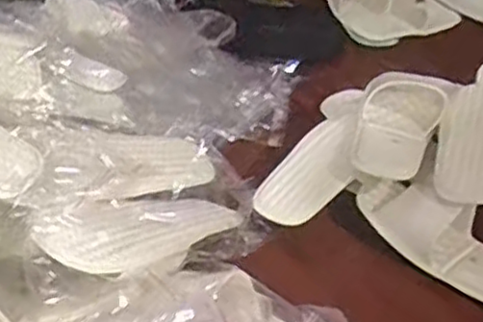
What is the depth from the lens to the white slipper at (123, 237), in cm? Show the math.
Edge pixels: (29, 232), (240, 222)
Physical size across the line of sight: about 21.3 cm
Apparent size = sqrt((240 - 29)^2 + (232 - 222)^2) = 211 px
Focal length: about 720 px
Distance from the camera = focal length * physical size / apparent size = 720 * 21.3 / 211 = 72.7 cm
